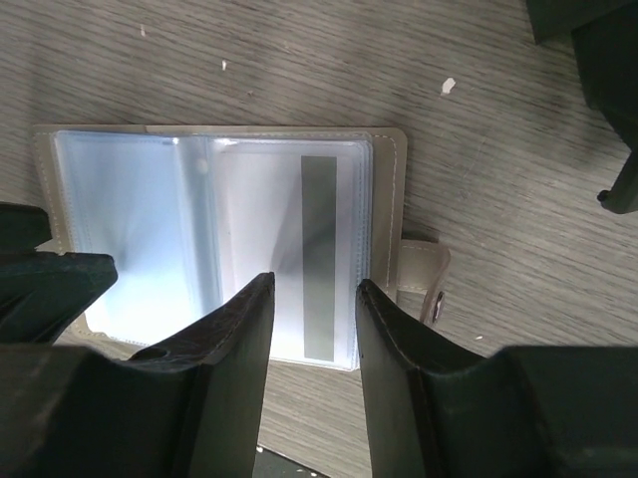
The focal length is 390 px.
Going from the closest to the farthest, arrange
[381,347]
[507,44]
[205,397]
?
[205,397]
[381,347]
[507,44]

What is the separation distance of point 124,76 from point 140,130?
2.1cm

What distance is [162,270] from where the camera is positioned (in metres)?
0.17

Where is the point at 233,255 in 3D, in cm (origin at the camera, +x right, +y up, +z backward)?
(-3.6, -0.7, -16.1)

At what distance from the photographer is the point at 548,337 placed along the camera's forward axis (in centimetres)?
14.8

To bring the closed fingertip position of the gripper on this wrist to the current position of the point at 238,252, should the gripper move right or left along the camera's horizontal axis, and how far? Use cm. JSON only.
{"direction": "left", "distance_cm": 3.1}

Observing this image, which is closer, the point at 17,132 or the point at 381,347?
the point at 381,347

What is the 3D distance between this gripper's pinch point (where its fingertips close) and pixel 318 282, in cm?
0.8

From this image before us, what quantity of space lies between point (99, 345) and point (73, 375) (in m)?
0.20

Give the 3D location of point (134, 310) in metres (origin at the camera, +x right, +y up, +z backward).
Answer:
(-0.088, -0.034, -0.182)

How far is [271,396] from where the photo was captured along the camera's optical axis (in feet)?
0.62

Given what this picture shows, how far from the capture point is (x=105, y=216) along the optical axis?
0.17 metres

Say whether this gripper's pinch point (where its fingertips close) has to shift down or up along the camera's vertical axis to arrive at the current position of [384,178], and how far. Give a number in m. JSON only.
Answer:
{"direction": "up", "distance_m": 0.039}

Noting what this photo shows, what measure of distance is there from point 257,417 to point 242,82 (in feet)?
0.38

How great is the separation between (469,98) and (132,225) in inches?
5.57

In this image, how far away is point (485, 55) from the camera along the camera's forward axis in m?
0.12

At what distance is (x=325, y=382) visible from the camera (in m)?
0.18

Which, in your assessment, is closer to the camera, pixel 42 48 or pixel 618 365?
pixel 618 365

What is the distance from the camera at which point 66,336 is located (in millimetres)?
208

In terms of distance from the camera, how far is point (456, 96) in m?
0.13

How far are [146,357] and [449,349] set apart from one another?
60 millimetres

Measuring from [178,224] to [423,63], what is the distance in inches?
4.38

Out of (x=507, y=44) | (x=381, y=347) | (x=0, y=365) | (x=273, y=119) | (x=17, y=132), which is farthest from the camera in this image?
(x=17, y=132)

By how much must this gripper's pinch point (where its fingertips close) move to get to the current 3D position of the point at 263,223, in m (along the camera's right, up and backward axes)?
(-0.020, 0.024, -0.004)

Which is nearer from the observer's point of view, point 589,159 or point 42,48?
point 589,159

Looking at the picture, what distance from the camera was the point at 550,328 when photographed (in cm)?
14.7

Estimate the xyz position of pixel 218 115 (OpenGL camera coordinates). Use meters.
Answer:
(-0.039, 0.047, -0.149)
